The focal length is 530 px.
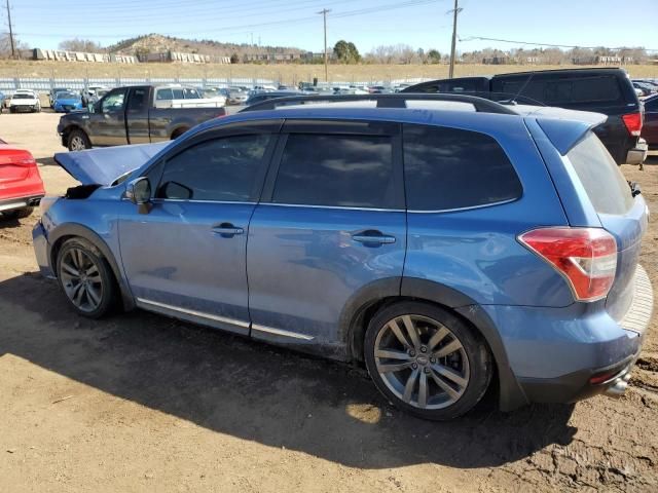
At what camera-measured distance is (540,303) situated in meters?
2.56

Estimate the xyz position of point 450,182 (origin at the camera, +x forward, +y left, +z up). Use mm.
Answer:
(2846, -652, 344)

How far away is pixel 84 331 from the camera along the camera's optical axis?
14.1 ft

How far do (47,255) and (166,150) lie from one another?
1.69 m

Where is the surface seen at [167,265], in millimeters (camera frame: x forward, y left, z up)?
(3834, 1167, -137)

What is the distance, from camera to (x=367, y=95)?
358 cm

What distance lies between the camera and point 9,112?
39312mm

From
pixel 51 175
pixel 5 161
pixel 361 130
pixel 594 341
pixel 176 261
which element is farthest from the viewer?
pixel 51 175

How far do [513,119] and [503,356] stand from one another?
124 centimetres

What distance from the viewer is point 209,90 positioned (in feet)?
80.9

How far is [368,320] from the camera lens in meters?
3.21

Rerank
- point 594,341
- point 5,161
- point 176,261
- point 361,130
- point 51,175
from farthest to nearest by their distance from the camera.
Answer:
point 51,175, point 5,161, point 176,261, point 361,130, point 594,341

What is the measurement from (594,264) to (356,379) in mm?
1692

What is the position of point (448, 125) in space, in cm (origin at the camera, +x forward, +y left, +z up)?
(291, -65, 66)

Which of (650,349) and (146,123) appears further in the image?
(146,123)

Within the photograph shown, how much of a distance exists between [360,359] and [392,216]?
96 cm

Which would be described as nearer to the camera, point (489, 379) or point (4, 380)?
point (489, 379)

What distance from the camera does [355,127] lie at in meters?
3.16

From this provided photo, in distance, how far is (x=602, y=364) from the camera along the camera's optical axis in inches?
101

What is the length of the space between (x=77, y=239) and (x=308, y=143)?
7.51 feet

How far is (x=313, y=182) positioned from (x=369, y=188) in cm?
39

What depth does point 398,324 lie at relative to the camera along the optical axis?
9.91 ft

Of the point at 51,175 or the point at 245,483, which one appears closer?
the point at 245,483
